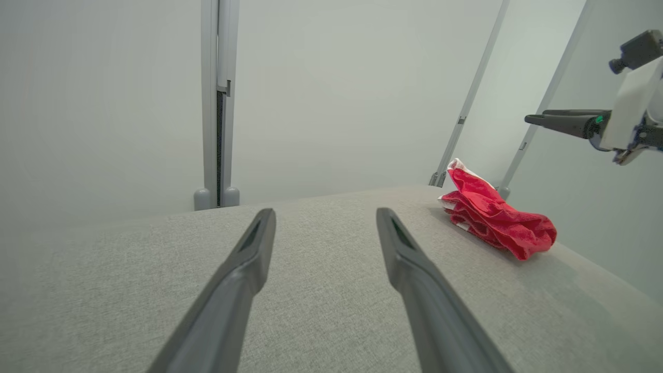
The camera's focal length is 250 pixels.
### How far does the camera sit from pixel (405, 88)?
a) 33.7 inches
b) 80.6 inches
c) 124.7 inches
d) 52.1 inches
a)

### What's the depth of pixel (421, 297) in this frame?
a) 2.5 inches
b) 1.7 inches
a)

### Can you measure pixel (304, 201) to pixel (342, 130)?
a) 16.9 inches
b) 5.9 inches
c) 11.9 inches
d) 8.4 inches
a)

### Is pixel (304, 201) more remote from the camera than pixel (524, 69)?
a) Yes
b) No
b)

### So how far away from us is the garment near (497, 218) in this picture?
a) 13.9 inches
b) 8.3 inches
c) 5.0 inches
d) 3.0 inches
a)

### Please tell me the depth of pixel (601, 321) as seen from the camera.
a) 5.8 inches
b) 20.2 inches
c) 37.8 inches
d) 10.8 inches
d)

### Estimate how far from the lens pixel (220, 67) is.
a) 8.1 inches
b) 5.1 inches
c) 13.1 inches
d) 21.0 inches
d)

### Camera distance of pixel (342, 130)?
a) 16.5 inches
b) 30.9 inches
b)

